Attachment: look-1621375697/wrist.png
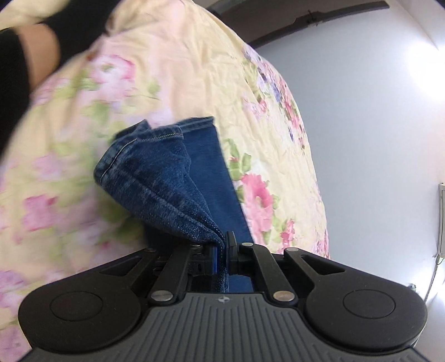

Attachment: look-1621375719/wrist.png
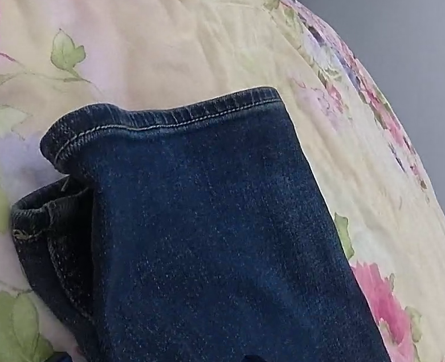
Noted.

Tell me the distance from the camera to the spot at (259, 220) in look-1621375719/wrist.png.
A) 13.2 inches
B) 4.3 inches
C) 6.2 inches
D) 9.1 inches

D

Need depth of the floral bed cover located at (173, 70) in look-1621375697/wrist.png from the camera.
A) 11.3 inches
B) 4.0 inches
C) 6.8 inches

A

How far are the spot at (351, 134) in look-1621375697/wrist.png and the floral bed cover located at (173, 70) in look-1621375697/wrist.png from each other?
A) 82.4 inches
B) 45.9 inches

A

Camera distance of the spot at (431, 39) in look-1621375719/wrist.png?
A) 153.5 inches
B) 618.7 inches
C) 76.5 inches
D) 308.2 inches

C

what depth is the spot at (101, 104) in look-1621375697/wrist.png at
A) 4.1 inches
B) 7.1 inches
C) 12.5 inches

B

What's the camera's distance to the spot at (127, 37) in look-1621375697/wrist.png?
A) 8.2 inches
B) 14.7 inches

A

